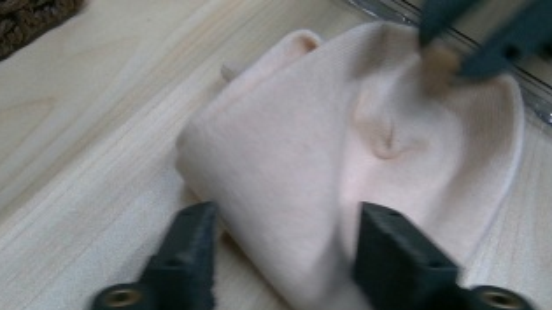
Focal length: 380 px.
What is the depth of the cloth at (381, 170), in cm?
10.2
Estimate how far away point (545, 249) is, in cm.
13.1
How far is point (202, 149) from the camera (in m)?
0.090
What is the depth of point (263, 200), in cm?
9.2
